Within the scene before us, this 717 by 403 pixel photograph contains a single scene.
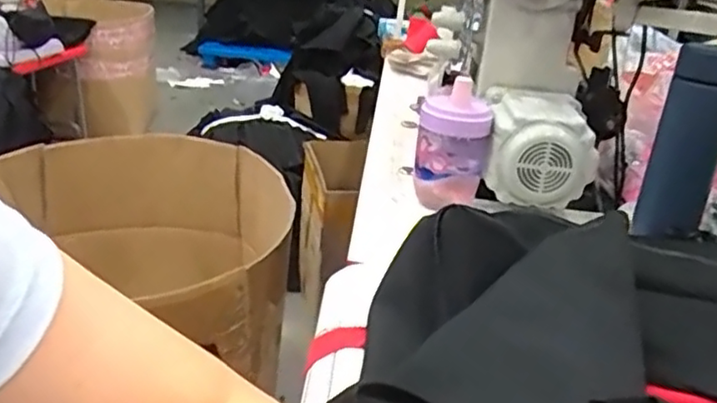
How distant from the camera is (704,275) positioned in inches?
21.63

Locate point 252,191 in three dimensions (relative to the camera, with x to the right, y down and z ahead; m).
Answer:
(-0.243, -0.024, 1.496)

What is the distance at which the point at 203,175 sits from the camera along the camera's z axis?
1.604 m

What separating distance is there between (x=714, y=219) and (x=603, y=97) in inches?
7.90

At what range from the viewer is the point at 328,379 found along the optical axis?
0.484 metres

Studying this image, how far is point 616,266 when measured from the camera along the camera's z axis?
0.500 metres

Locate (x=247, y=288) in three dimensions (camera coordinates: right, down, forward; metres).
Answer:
(-0.175, 0.137, 1.029)

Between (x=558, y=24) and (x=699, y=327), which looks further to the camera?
(x=558, y=24)

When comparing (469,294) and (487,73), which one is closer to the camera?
(469,294)

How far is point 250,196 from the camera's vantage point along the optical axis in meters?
1.499

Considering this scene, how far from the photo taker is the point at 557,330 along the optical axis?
43.7 centimetres

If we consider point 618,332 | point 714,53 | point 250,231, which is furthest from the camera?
point 250,231

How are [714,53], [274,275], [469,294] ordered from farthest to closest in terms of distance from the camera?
1. [274,275]
2. [714,53]
3. [469,294]

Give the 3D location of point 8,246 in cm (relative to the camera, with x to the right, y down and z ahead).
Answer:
(-13.4, 1.7, 25.1)

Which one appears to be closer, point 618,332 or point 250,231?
point 618,332

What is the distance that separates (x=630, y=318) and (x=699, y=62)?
0.290 metres

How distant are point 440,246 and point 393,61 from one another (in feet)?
3.602

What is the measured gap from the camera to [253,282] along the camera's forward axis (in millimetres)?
1035

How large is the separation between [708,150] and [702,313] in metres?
0.264

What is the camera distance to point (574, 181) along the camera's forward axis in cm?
72.8

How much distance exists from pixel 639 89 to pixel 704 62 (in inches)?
14.97

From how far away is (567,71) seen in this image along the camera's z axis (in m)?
0.819

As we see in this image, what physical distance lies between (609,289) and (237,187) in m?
1.163
